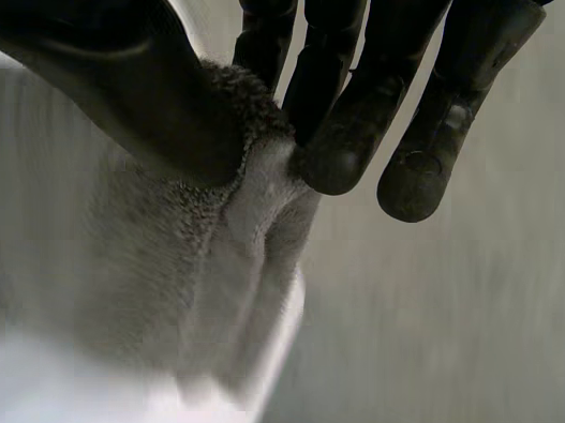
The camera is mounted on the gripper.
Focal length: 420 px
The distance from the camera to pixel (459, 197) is 58 cm.
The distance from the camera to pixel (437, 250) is 60 cm.
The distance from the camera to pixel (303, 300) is 68 cm.
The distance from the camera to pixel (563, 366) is 60 cm.
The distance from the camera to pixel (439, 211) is 59 cm.
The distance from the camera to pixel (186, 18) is 60 cm.
